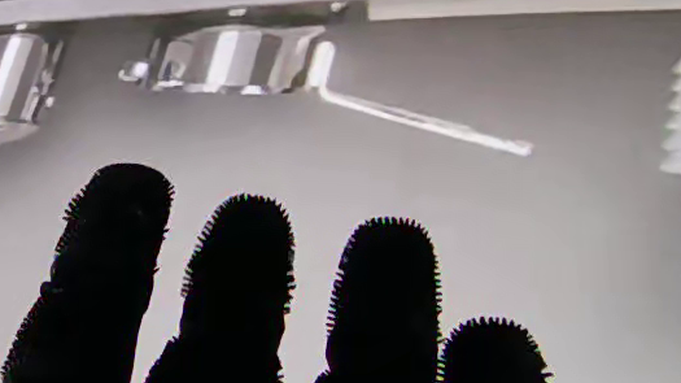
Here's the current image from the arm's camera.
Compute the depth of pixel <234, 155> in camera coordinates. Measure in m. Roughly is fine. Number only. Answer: 0.41
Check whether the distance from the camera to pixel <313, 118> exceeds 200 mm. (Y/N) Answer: Y
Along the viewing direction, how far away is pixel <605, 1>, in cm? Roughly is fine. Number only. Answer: 35
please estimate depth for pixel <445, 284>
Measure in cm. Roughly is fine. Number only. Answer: 35
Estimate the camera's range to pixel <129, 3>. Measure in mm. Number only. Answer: 483
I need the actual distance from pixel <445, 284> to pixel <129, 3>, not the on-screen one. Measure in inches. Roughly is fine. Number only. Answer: 12
